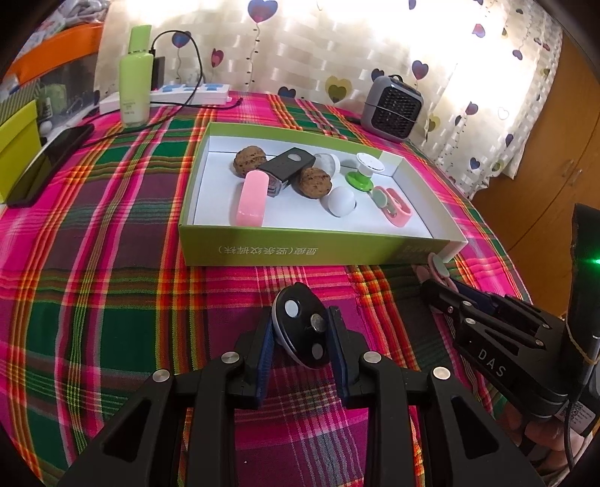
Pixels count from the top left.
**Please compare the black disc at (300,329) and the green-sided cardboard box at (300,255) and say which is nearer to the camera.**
the black disc

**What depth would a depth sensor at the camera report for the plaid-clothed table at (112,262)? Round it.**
12 centimetres

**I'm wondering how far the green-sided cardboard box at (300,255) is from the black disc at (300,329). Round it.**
5 centimetres

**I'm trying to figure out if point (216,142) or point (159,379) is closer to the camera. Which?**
point (159,379)

